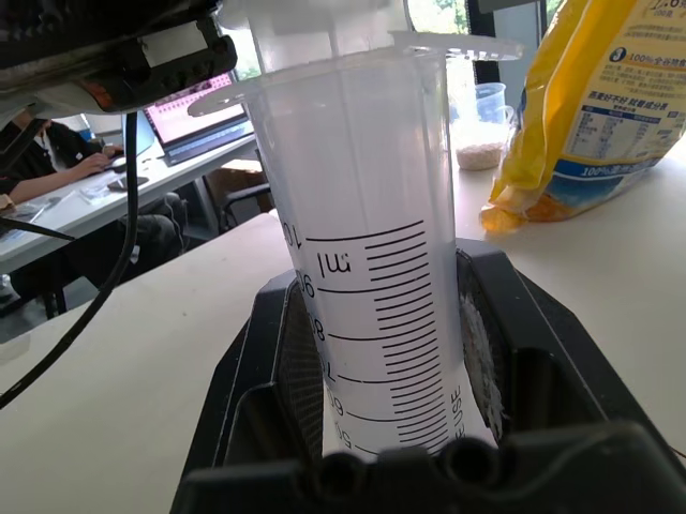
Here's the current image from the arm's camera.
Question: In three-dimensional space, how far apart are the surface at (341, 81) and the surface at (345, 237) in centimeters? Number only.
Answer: 2.5

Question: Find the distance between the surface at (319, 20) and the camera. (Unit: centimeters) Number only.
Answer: 6.8

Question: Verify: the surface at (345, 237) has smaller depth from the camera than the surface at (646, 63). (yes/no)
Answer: yes

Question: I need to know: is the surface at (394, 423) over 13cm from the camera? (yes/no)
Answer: no

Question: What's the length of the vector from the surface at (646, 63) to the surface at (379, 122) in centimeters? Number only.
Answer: 32.2

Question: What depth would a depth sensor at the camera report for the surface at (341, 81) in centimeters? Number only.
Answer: 6.6

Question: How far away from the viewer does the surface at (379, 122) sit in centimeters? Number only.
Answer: 6.8

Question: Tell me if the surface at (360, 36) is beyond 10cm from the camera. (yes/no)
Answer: no

